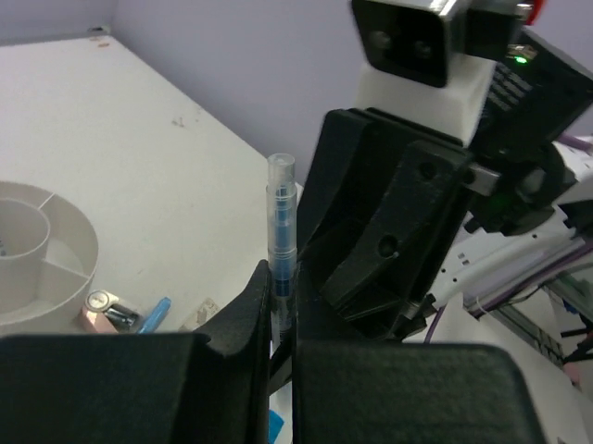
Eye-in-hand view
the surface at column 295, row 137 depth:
30.7 inches
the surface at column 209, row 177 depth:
25.4 inches
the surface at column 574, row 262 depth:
25.7 inches
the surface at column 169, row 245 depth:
20.0 inches
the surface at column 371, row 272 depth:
5.7 inches
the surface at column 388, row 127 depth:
6.0 inches
